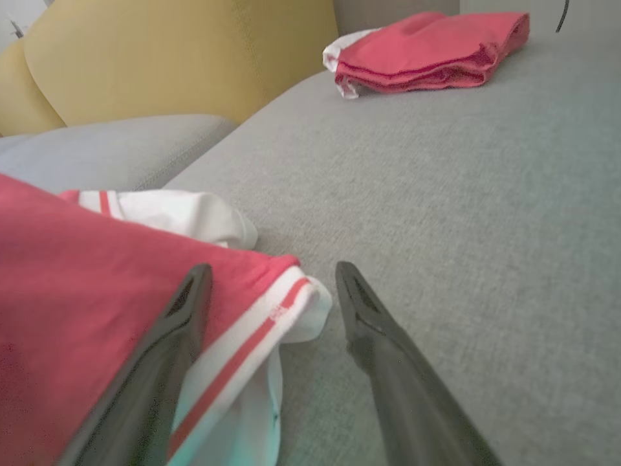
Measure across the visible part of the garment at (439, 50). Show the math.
Real size ≈ 17.5 cm
Endpoints: (337, 60), (525, 42)
Apparent size = sqrt((525 - 337)^2 + (60 - 42)^2) = 189 px
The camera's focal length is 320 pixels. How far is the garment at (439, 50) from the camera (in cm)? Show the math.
Depth = focal length * real size / apparent size = 320 * 17.5 / 189 = 29.6 cm
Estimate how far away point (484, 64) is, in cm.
24.6
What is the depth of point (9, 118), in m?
1.635
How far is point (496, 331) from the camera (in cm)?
11.4
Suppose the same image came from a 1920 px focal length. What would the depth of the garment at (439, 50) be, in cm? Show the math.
Depth = focal length * real size / apparent size = 1920 * 17.5 / 189 = 177.8 cm
